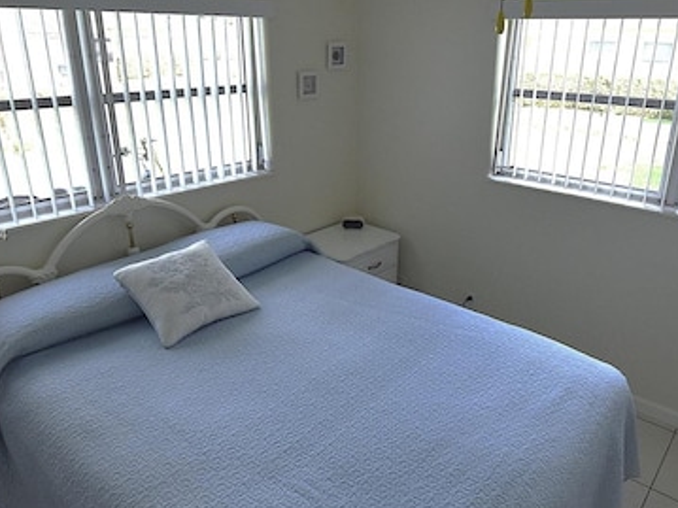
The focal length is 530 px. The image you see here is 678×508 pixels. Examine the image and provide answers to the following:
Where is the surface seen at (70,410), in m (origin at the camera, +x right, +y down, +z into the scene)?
(-0.78, 0.46, 1.63)

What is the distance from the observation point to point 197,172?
272 centimetres

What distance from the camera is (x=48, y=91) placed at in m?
2.17

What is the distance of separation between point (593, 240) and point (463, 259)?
0.76 meters

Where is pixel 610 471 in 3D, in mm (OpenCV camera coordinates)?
(870, 691, 1671)

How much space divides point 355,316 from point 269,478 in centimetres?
85

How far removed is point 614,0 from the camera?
2.13 m

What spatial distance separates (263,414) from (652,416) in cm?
202

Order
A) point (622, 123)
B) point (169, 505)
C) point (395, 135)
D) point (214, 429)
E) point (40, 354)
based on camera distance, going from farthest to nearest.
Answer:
point (395, 135)
point (622, 123)
point (40, 354)
point (214, 429)
point (169, 505)

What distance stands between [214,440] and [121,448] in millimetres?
241

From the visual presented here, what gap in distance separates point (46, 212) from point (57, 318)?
60 cm

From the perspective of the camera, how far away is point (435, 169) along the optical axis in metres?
3.04

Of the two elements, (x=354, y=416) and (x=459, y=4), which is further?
(x=459, y=4)

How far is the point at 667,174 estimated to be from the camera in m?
2.27

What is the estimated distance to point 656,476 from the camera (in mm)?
2223

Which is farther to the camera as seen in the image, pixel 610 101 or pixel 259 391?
pixel 610 101

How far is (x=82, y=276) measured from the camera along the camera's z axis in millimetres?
2210

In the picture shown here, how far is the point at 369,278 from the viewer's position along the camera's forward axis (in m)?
2.46

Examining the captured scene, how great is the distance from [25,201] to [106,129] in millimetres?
433

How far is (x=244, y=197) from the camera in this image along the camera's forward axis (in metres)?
2.91

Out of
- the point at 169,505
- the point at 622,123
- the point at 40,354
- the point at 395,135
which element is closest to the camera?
the point at 169,505

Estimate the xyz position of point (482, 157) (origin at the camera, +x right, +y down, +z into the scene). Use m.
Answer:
(0.78, -0.52, 2.81)

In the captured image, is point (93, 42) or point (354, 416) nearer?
point (354, 416)
